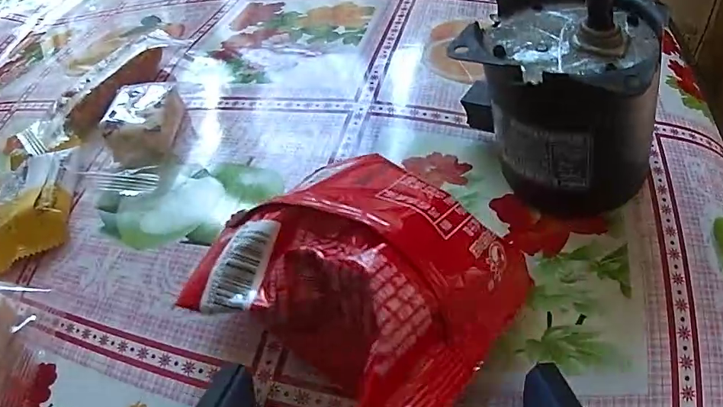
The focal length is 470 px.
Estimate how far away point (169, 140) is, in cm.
18.8
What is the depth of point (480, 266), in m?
0.116
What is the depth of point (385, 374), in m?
0.102
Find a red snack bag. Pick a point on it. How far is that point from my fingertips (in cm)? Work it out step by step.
Where the fingertips would meet: pixel (390, 382), depth ≈ 12.9 cm
Red snack bag: pixel (367, 270), depth ≈ 10.5 cm
Forward = object depth − fingertip depth = 10.5 − 12.9 = -2.4 cm
Right of the fingertips ≈ -0.5 cm
Down from the fingertips ≈ -3.3 cm
Straight-line distance = √(forward² + right² + down²) = √((-2.4)² + (-0.5)² + (-3.3)²) = 4.1 cm
